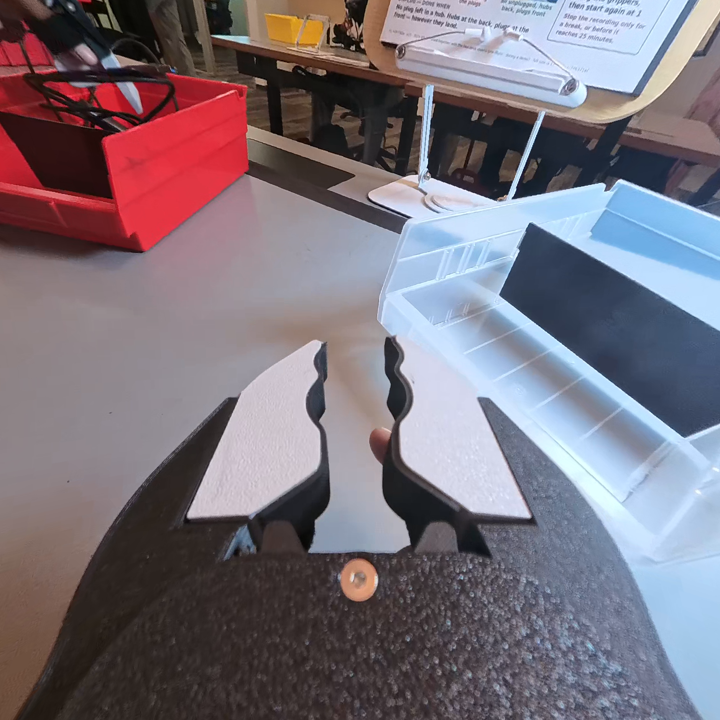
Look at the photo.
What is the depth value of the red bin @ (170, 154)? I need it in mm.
316

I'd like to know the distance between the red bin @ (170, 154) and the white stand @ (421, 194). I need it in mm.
350

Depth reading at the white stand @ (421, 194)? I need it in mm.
501

